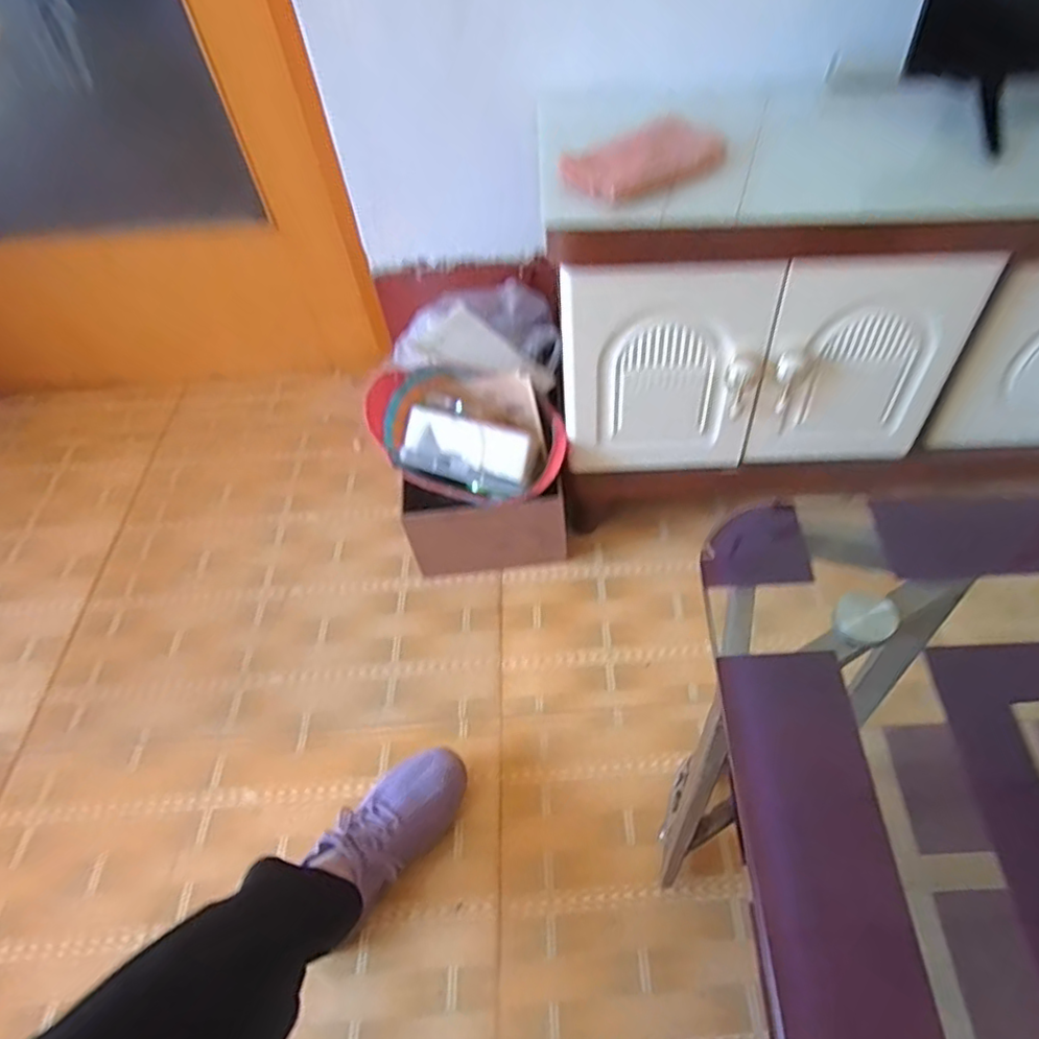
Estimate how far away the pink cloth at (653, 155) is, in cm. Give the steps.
Endpoints: (569, 190), (720, 132)
Actual size ≈ 16.7 cm
Size in the image = √((720 - 569)² + (190 - 132)²) = 162 px
Focal length ≈ 670 px
Depth = focal length · actual size / size in the image = 670 · 16.7 / 162 = 69.1 cm
